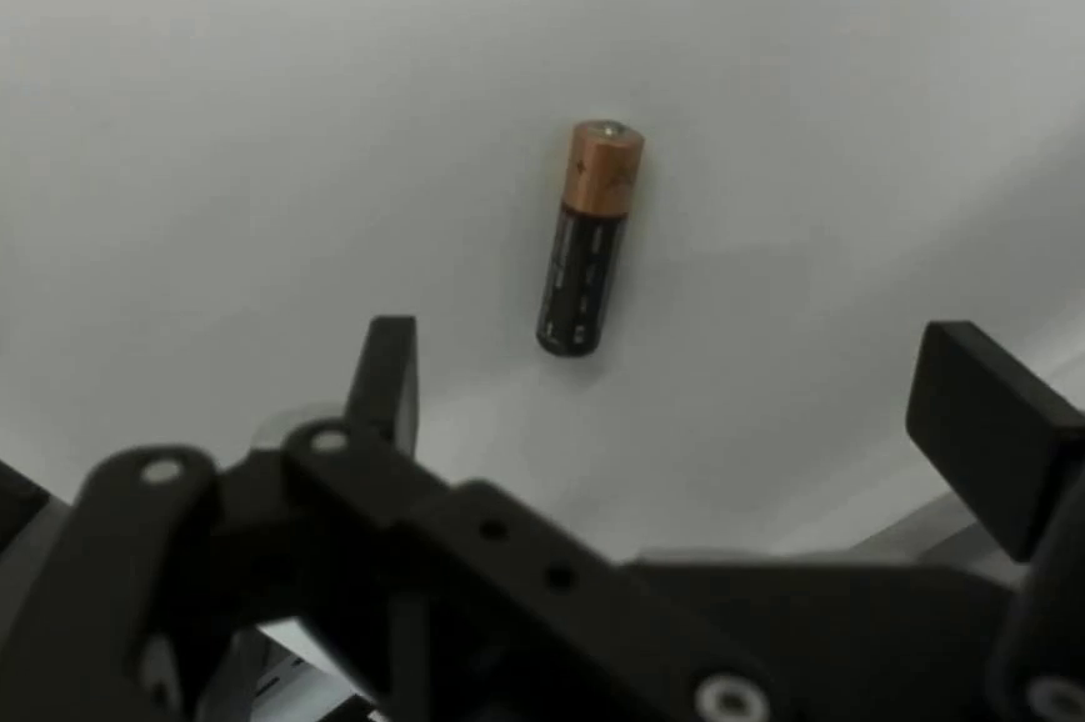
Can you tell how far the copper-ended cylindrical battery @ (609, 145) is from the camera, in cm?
About 17.2 centimeters.

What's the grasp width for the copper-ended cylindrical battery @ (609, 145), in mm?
About 13 millimeters.

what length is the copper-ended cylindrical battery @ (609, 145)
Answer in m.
About 0.049 meters.

